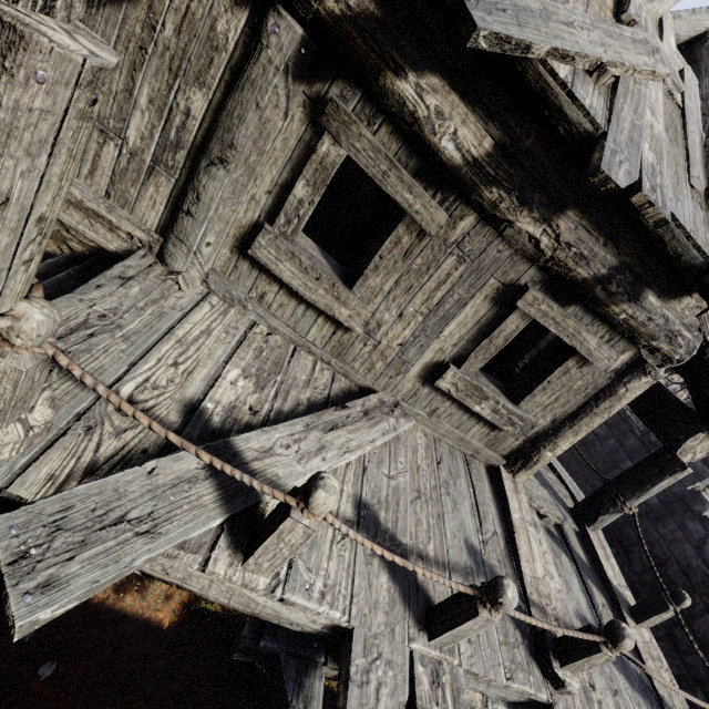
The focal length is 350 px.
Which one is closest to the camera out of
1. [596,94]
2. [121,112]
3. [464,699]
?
[464,699]

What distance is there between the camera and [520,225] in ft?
10.2

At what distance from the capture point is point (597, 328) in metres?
3.74

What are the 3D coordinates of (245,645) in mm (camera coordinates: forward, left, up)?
(2344, 721, -1923)

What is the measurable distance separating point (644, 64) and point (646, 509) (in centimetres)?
1045

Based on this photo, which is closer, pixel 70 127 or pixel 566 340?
pixel 70 127

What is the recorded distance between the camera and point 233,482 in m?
2.31

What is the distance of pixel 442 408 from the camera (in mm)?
4336

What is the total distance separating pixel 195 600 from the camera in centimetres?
388

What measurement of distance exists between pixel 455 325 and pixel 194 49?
3.19 meters

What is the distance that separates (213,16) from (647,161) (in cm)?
342

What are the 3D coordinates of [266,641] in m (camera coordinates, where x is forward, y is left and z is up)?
(2.36, 0.59, -1.91)

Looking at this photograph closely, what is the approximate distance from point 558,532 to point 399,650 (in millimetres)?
4069

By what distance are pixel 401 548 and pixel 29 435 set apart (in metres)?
2.62

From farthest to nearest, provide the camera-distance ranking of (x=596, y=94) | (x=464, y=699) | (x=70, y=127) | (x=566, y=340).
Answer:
(x=566, y=340)
(x=596, y=94)
(x=464, y=699)
(x=70, y=127)

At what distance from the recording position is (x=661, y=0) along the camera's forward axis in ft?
14.4

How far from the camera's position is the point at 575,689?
3.02 m

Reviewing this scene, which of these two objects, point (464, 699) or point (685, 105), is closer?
point (464, 699)

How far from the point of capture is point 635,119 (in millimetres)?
2795

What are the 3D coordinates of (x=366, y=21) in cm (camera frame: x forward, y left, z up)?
(248, -8, 233)

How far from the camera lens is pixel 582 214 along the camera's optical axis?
313 centimetres

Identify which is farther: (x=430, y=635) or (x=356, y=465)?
(x=356, y=465)

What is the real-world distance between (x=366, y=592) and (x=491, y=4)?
3.80 m
